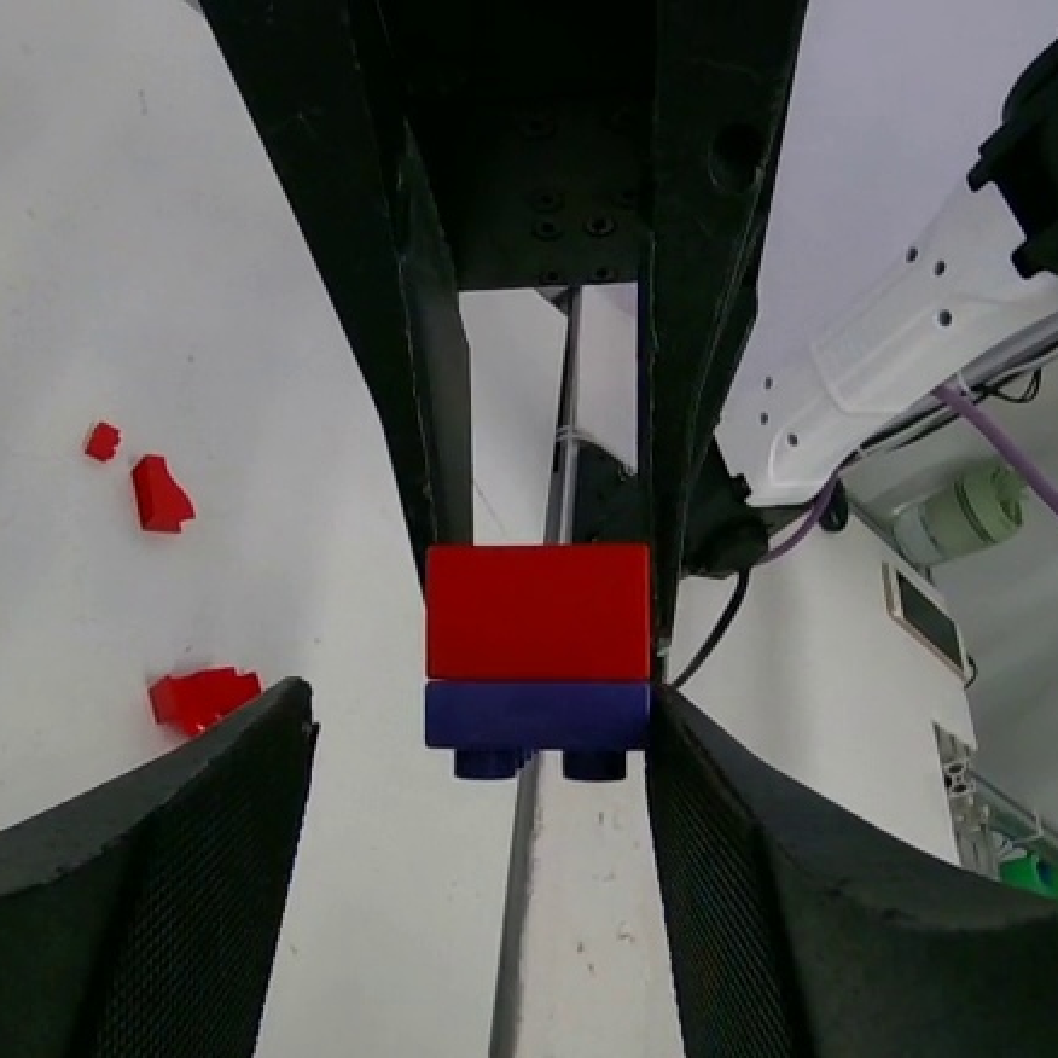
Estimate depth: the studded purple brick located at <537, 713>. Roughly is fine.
13 centimeters.
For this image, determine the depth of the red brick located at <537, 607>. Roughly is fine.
13 centimeters.
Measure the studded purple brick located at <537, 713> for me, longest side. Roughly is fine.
3 centimeters.
